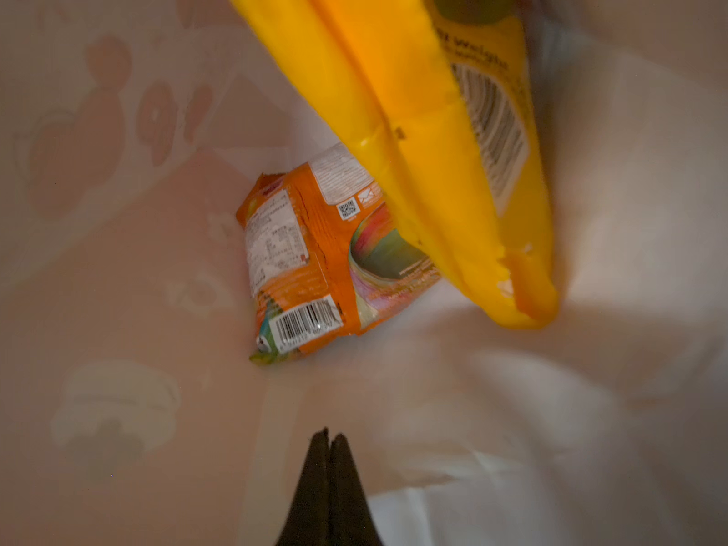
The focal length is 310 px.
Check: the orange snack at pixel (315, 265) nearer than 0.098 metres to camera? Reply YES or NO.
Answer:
NO.
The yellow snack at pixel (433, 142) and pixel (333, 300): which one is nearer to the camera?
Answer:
The yellow snack at pixel (433, 142).
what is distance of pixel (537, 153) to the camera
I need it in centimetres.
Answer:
Around 10.7 centimetres.
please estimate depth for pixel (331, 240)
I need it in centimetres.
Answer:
Around 17.1 centimetres.
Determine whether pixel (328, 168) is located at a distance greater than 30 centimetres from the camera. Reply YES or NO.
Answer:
NO.
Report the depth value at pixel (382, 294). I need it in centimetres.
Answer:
Around 16.2 centimetres.
